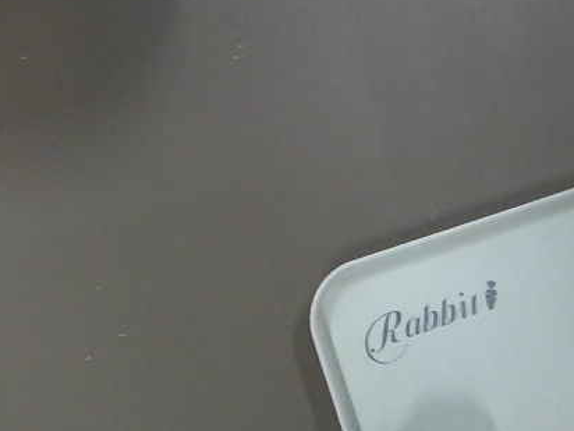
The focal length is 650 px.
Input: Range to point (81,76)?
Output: about 38.5cm
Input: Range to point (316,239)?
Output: about 38.6cm
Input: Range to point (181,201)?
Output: about 37.9cm
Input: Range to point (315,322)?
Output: about 36.8cm
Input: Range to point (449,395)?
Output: about 37.8cm
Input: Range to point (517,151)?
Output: about 41.3cm
